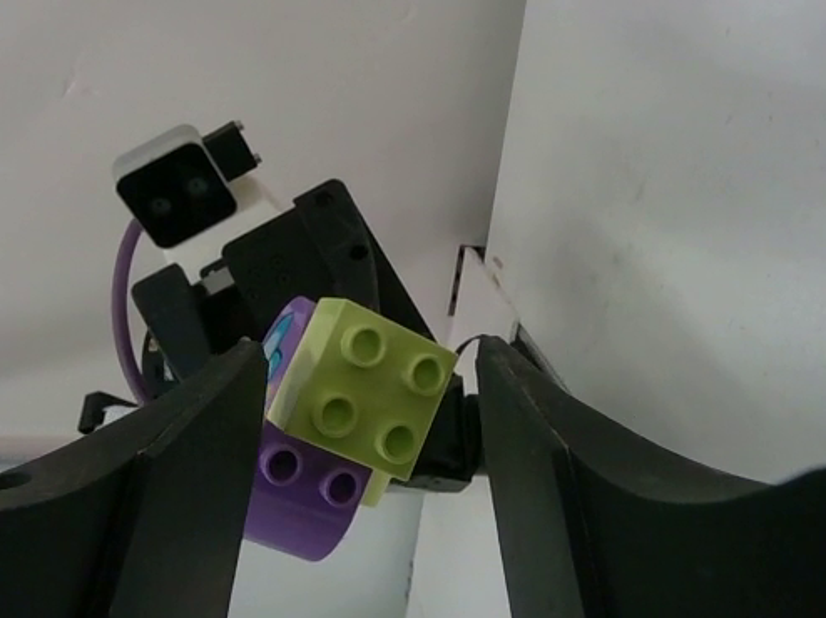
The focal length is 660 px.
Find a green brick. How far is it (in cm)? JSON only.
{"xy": [363, 384], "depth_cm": 15.1}
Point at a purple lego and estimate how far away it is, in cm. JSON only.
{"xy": [308, 490], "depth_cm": 16.1}
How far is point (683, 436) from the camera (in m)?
0.348
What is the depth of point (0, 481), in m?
0.074
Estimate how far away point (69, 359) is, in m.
0.757
